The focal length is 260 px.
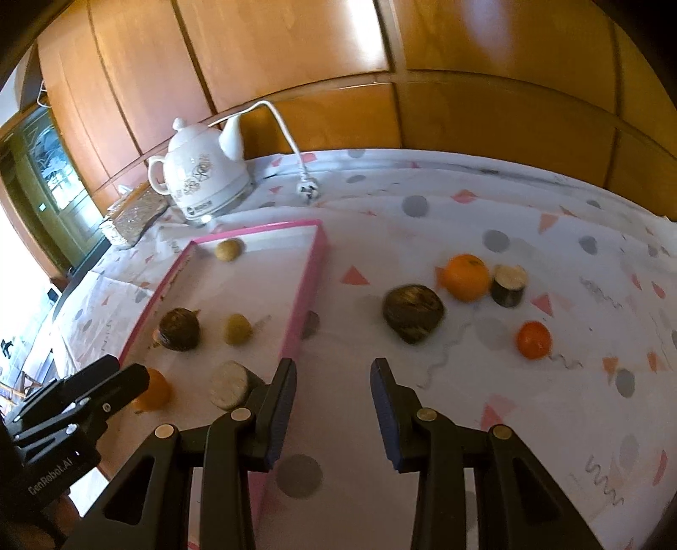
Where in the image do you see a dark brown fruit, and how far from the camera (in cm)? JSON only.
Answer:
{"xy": [180, 329], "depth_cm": 20.6}

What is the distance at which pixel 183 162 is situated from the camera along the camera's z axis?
1.089 feet

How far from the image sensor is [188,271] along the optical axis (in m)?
0.300

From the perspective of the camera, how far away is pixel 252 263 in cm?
28.1

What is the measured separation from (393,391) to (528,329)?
0.133 metres

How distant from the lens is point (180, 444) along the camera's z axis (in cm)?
6.0

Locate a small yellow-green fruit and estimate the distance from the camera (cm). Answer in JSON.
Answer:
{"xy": [238, 329], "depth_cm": 20.1}

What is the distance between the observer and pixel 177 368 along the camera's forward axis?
20.8cm

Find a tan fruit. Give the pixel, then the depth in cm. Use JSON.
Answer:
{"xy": [228, 250], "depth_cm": 28.6}

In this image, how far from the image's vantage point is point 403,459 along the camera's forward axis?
2.53 inches

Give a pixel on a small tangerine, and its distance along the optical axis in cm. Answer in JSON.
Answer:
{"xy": [534, 339], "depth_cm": 14.4}

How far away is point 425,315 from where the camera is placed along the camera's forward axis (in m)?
0.176

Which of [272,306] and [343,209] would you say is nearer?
[272,306]

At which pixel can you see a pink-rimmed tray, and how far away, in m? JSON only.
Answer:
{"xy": [311, 279], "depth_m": 0.225}

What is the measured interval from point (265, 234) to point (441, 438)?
0.878ft

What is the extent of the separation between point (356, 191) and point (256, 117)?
0.903 ft

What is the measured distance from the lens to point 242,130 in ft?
1.433

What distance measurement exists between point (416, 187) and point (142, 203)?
610 mm

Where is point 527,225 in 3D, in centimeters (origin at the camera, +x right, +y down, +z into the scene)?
(21.8, -7.7, 22.4)

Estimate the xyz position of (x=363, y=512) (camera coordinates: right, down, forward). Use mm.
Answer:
(19, 129, 113)

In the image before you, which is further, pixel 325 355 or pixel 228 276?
pixel 228 276

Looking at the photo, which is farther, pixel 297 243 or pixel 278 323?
pixel 297 243
